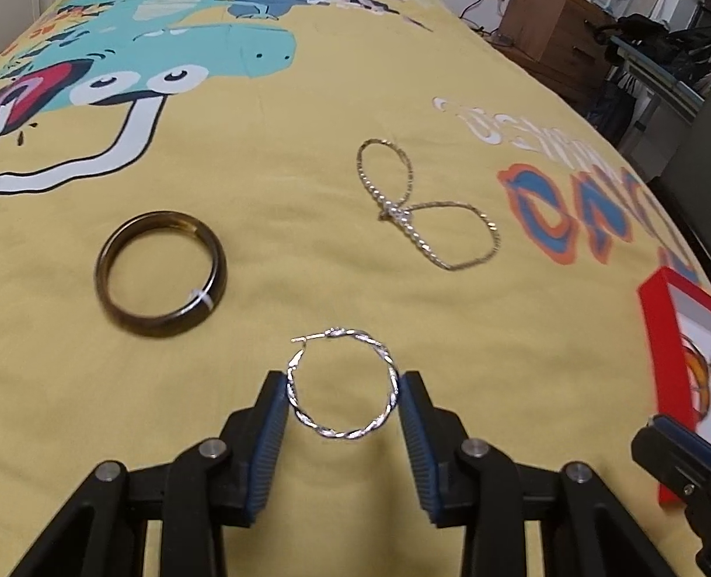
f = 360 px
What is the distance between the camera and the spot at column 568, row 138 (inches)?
Around 16.6 in
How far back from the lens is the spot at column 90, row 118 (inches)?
Around 9.2 in
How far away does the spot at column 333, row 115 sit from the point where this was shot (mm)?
Around 287 mm
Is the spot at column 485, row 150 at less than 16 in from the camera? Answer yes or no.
Yes
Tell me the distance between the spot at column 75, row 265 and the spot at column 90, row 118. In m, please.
Around 0.178 m
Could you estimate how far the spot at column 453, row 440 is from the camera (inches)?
Around 3.3 in
